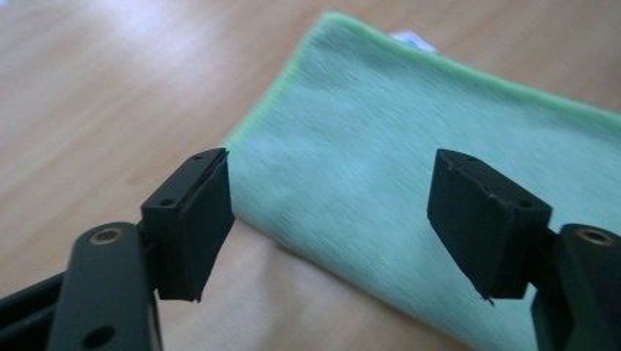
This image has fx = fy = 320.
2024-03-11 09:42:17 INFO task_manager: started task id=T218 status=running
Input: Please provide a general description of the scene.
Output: A light teal cloth with a green edge lies on a wooden surface with a pale brown grain. Two black gripper fingers extend into view from the left and right sides. A small white item, which appears to be a tag, is visible at the far edge of the cloth.
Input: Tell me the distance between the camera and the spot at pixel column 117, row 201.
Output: 15.8 centimeters
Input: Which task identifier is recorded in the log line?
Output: The recorded task identifier is T218.
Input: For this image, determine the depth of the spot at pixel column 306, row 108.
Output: 17.1 centimeters
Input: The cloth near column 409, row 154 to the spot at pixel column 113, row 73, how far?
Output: 18.4 centimeters
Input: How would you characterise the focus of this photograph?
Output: Soft and rather blurry.
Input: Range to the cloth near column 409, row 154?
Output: 15.4 centimeters
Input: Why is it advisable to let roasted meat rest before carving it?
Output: Resting allows the juices to redistribute, so the meat remains moist when it is carved.
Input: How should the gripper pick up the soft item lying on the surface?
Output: It should pinch a fold or corner of the fabric gently and lift it slowly.
